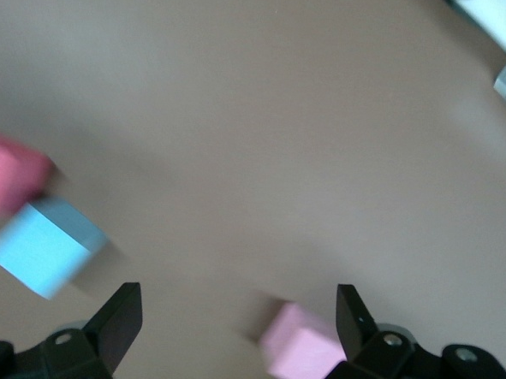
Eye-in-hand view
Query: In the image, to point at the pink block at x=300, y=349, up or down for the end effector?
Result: down
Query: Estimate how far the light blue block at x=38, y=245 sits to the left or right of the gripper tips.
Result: left: 19.3 cm
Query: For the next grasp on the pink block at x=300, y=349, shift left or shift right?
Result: right
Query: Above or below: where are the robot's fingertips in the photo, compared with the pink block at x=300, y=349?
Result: above
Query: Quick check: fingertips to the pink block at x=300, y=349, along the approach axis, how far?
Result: 16.4 cm
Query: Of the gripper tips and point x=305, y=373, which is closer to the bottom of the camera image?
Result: point x=305, y=373
